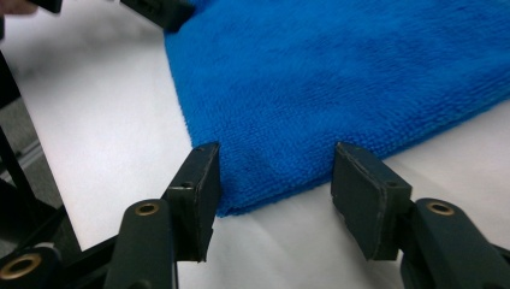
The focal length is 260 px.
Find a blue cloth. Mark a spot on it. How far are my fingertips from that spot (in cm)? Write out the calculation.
Where the fingertips would meet: at (275, 159), depth ≈ 11.2 cm
Blue cloth: at (304, 75), depth ≈ 12.4 cm
Forward = object depth - fingertip depth = 12.4 - 11.2 = 1.2 cm
Right of the fingertips ≈ 1.5 cm
Down from the fingertips ≈ -3.9 cm
Straight-line distance = sqrt(forward^2 + right^2 + down^2) = sqrt(1.2^2 + 1.5^2 + (-3.9)^2) = 4.3 cm
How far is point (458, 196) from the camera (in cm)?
9.9
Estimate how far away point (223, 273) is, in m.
0.106
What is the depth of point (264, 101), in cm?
12.3
